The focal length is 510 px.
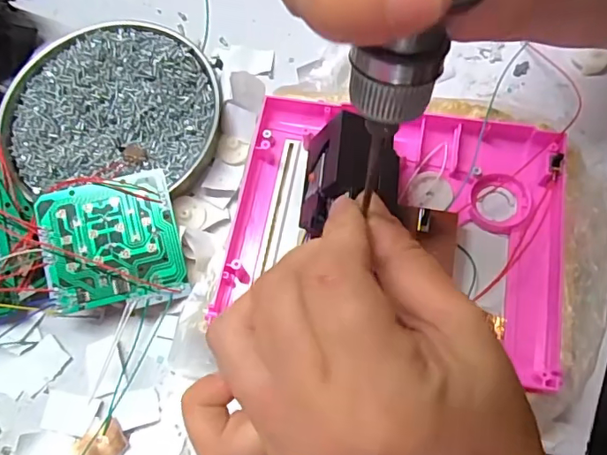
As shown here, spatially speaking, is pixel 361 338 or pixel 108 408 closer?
pixel 361 338

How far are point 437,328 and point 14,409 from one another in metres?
0.241

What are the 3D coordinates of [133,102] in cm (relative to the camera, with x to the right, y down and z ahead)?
(-11.0, -8.1, 32.9)

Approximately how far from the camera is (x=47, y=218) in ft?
0.916

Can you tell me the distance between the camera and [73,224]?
0.280 m

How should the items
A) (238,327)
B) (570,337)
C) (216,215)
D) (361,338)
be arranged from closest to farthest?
(361,338) → (238,327) → (570,337) → (216,215)

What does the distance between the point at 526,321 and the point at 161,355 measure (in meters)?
0.192

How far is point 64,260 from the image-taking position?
0.903 ft

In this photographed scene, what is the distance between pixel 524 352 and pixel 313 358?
14.2 cm

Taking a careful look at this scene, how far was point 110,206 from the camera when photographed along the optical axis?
0.283m

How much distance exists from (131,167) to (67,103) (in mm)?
63

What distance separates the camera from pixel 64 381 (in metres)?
0.282

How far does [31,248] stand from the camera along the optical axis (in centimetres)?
27.5

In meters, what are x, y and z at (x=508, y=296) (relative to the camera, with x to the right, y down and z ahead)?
(0.101, 0.034, 0.252)

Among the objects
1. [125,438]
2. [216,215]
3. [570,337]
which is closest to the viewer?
[570,337]

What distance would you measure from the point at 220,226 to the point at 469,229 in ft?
0.470

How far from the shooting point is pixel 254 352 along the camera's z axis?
161 mm

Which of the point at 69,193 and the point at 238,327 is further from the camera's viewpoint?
the point at 69,193

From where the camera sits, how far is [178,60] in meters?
0.328

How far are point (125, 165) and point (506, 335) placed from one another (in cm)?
23.5

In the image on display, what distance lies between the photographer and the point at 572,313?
241mm

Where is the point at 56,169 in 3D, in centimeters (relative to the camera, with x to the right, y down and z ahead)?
(-15.1, -3.6, 31.2)
